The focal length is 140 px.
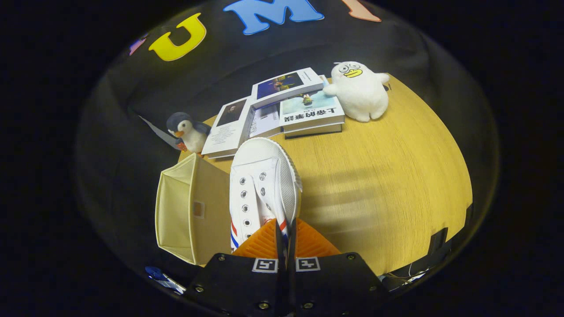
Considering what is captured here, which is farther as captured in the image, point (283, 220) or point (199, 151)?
point (199, 151)

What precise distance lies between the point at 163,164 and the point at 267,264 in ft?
3.704

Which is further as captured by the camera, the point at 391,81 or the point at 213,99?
the point at 213,99

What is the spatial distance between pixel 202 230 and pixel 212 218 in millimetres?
43

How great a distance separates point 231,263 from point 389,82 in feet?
2.432

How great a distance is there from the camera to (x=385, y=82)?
0.258 metres

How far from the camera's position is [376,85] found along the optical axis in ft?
0.852

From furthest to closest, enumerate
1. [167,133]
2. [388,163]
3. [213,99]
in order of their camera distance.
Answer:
[167,133] → [213,99] → [388,163]

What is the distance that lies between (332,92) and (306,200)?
338 mm

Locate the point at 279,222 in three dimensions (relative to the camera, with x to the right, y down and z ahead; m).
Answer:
(-0.006, 0.063, 0.125)

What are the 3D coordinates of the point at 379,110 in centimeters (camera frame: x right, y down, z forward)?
(25.4, -16.9, 31.0)

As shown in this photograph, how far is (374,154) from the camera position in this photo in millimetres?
318

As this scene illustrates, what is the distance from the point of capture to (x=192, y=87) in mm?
549

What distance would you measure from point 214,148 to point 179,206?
0.248m

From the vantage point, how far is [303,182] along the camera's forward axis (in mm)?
358

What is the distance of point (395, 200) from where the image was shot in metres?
0.255

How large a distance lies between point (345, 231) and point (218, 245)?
0.284 metres

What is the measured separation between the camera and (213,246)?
0.740 feet

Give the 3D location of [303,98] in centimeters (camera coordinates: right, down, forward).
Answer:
(5.3, -22.7, 39.2)

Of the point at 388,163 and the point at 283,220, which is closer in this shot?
the point at 283,220

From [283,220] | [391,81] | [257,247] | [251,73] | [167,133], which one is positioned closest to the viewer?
[257,247]

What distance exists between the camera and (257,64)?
0.503 meters

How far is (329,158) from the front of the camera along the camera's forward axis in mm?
359
